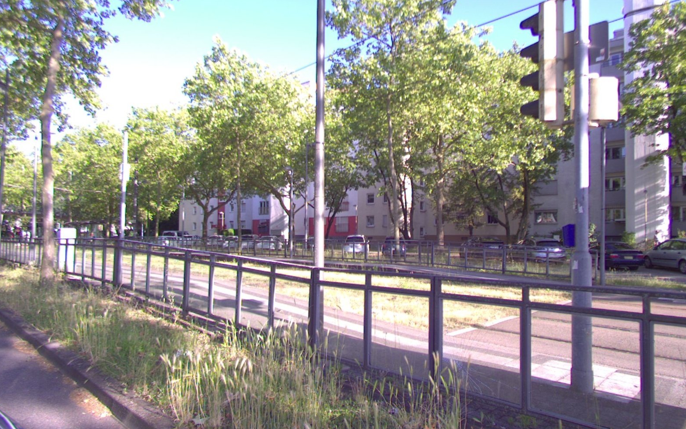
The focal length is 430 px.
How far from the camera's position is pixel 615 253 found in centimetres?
1889

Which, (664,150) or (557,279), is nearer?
(557,279)

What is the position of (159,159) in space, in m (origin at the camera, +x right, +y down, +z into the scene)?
(-15.04, -4.39, 36.70)

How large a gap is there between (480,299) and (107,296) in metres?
7.35

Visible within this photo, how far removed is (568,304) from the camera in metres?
8.68

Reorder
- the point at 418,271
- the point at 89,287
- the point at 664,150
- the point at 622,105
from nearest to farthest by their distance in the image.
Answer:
the point at 622,105 → the point at 89,287 → the point at 418,271 → the point at 664,150

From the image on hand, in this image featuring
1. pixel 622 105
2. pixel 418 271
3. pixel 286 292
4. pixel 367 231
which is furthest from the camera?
pixel 367 231

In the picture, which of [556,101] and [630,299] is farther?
[630,299]

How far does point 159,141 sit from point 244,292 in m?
31.7

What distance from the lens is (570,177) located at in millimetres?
39625

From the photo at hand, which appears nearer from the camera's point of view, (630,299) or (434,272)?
(630,299)

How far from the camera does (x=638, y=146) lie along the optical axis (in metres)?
32.9

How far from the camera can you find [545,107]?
3.79 metres

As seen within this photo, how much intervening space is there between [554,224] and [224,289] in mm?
38818

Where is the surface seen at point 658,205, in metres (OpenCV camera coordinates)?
(24.04, -0.69, 31.89)

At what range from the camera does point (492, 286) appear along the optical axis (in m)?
11.8

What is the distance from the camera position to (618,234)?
3695 centimetres

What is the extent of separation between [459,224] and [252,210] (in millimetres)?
37636

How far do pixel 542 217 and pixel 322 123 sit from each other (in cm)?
4157

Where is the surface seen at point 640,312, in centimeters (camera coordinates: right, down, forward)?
(548, 175, 769)

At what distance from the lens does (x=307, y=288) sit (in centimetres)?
1131

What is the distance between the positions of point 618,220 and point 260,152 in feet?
102

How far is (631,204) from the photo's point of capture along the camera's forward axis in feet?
108
